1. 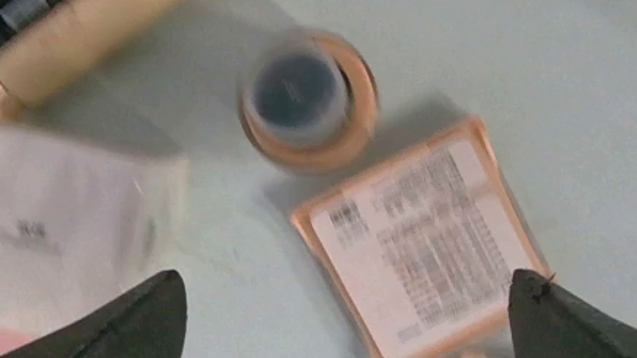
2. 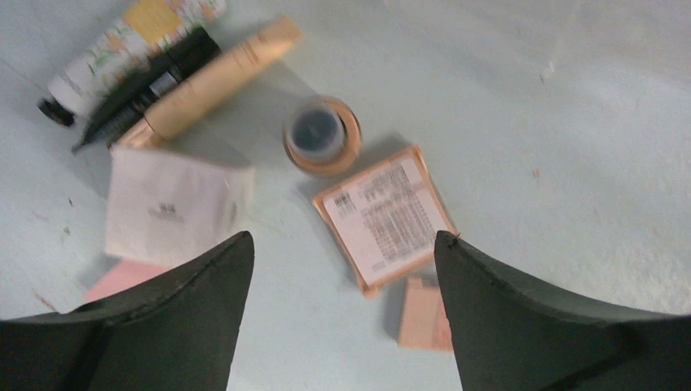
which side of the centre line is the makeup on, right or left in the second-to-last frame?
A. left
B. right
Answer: A
